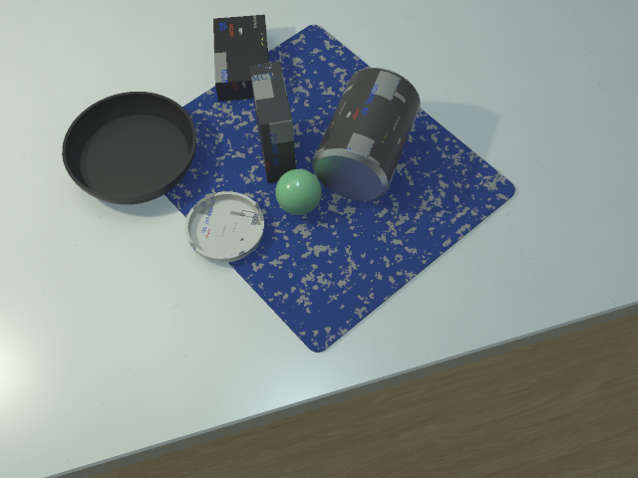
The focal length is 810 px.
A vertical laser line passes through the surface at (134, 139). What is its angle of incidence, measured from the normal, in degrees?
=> ~0 deg.
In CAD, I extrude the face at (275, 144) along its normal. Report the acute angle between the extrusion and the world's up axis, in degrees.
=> ~90 deg.
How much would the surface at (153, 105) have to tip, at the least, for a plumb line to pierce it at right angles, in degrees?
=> ~70 deg.
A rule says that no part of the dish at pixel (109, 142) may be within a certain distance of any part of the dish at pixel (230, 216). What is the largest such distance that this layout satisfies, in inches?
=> ~1 inch.
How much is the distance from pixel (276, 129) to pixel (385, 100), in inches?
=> ~4 inches.
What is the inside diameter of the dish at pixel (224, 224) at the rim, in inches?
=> ~3 inches.
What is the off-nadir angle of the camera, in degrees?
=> ~31 deg.
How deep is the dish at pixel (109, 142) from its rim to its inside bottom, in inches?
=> ~1 inch.
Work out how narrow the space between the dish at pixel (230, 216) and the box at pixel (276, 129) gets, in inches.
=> ~1 inch.
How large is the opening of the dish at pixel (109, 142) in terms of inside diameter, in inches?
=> ~5 inches.
